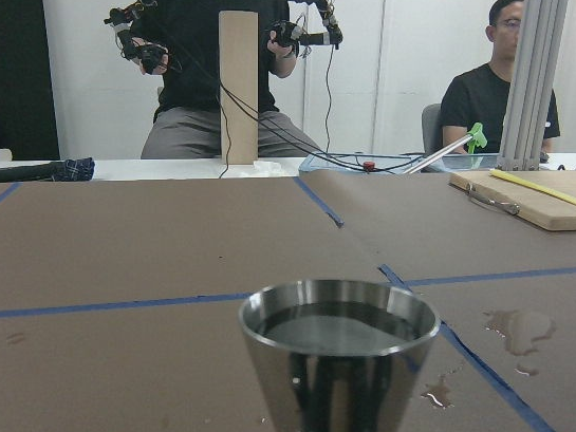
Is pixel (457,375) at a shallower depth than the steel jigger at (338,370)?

No.

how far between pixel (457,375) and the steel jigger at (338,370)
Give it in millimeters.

185mm.

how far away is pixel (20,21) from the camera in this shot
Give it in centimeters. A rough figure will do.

216cm.

